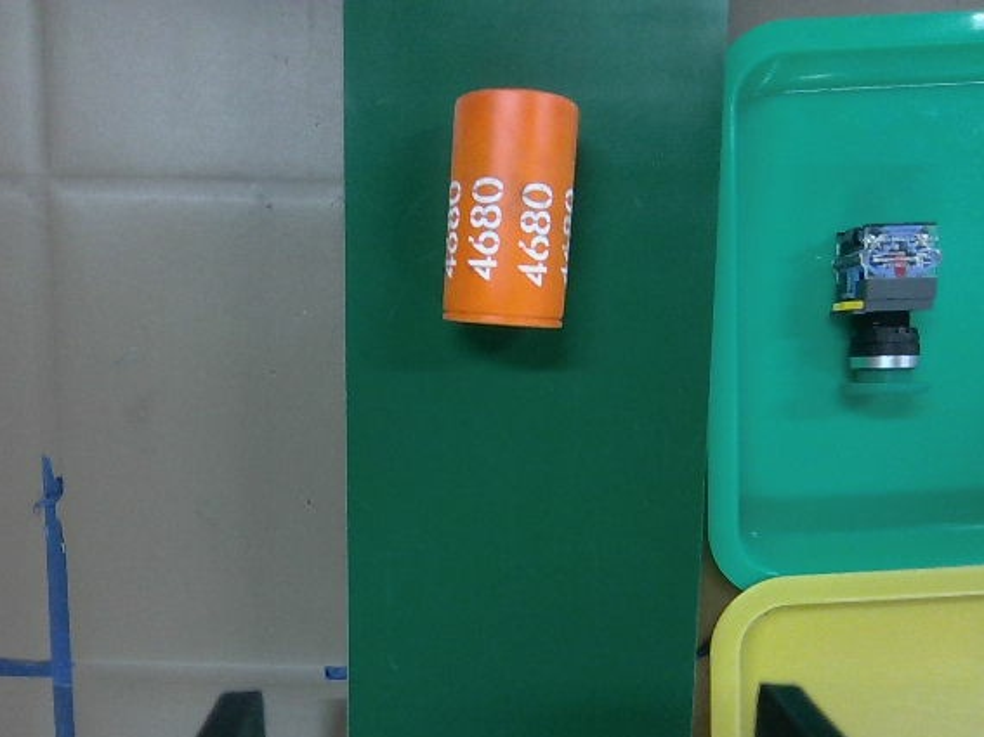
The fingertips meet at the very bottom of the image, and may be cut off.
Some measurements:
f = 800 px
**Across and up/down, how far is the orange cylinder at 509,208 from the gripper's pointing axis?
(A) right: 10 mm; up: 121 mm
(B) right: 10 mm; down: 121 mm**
A

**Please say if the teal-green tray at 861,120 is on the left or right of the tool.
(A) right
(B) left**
A

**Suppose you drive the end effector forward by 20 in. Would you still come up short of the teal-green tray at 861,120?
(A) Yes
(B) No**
B

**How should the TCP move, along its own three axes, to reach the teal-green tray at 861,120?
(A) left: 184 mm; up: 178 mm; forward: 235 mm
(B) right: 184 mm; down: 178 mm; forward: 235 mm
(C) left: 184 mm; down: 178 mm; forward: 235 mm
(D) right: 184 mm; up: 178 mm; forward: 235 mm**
D

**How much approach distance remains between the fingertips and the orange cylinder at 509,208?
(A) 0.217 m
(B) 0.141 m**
B

